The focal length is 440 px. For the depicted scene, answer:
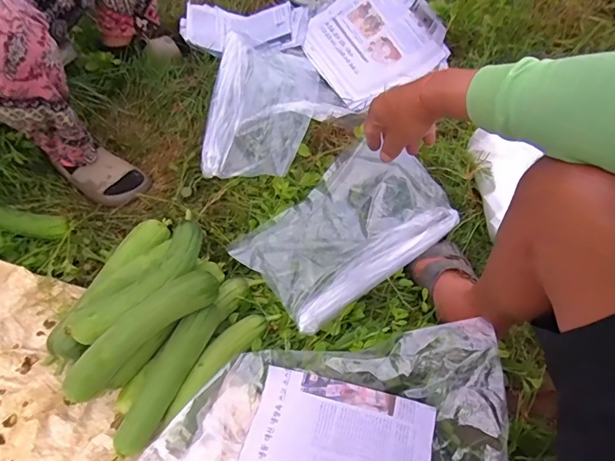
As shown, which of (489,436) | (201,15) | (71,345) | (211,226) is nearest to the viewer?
(489,436)

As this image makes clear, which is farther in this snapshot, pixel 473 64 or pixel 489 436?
pixel 473 64

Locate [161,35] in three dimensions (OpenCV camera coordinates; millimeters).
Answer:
(-380, -512, 1194)

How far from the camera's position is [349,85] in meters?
1.016

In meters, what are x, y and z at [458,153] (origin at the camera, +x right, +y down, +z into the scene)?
(0.308, -0.157, 0.873)

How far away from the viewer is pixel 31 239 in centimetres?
90.4

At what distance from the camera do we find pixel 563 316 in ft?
1.355

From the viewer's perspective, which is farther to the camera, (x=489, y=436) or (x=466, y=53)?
(x=466, y=53)

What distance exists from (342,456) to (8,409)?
537 mm

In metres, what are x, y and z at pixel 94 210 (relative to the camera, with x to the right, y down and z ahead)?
(-0.434, -0.041, 0.944)

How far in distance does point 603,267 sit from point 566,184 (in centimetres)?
8.6

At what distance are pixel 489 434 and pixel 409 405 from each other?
0.380 ft

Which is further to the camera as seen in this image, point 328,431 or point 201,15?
point 201,15

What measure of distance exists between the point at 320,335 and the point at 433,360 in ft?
0.628

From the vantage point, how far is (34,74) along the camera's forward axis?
0.669 m

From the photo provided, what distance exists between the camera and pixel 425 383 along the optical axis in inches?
25.27

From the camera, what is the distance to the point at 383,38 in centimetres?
104.6

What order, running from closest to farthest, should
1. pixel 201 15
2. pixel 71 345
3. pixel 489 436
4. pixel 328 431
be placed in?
pixel 489 436
pixel 328 431
pixel 71 345
pixel 201 15

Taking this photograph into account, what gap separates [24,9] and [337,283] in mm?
595

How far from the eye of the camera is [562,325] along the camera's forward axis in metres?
0.420

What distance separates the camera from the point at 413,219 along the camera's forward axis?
79.8 cm

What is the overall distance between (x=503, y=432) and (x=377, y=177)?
18.56 inches

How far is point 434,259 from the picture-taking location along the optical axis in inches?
30.98
